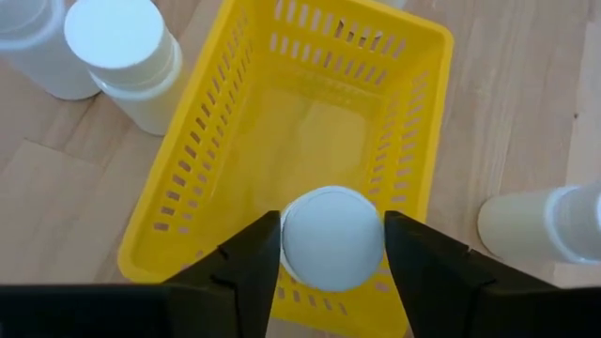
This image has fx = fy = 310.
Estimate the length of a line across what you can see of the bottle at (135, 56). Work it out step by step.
Actual size ≈ 3.8 cm
Opposite edges: (98, 84), (169, 32)
Apparent size = √((169 − 98)² + (84 − 32)²) = 88 px
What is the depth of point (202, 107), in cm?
14.3
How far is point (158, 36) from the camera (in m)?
0.117
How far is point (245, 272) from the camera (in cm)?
6.4
